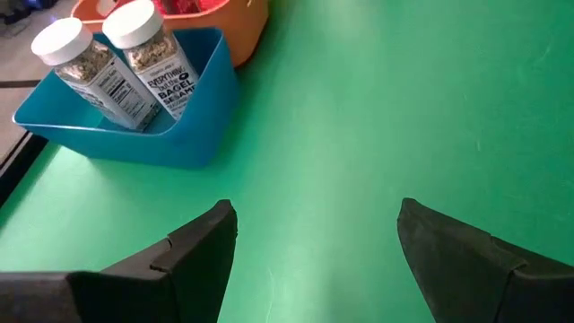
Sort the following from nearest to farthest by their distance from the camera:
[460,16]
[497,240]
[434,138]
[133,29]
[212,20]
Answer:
[497,240]
[133,29]
[434,138]
[212,20]
[460,16]

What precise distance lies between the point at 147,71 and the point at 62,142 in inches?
4.76

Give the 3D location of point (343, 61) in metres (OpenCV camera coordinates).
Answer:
(0.058, -0.109, 0.309)

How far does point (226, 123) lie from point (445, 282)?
25.3 cm

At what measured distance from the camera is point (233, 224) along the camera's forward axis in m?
0.098

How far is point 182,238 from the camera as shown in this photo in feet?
0.239

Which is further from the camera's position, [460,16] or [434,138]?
[460,16]

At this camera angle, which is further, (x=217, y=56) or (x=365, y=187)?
(x=217, y=56)

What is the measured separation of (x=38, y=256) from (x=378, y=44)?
0.397 metres

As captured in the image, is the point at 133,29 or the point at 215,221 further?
the point at 133,29

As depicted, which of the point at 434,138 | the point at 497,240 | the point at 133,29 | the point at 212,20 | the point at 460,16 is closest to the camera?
the point at 497,240

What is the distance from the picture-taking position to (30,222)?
0.958ft

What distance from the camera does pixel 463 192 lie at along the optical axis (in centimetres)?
21.4

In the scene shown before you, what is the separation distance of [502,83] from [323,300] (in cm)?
23.9

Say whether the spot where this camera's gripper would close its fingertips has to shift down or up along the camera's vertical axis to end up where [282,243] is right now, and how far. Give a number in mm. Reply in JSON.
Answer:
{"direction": "down", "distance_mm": 43}

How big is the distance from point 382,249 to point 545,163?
0.137 meters

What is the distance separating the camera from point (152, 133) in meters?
0.315

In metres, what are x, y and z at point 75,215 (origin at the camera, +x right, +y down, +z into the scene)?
(-0.211, 0.051, 0.283)

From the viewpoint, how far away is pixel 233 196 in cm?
25.5

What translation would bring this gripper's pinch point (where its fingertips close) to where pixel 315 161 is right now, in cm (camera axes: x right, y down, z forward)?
(1.2, -2.1, 14.5)

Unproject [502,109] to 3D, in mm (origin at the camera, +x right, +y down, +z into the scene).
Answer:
(179, -46, 241)

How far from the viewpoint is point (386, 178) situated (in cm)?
23.3

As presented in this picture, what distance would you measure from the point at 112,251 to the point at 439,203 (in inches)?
10.82

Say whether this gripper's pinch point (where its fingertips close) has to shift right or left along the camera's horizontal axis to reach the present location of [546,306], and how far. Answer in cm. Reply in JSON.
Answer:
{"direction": "right", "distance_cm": 3.5}

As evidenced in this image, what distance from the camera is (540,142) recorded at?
220 mm

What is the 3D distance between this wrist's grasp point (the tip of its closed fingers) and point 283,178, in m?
0.145

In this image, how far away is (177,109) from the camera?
293 millimetres
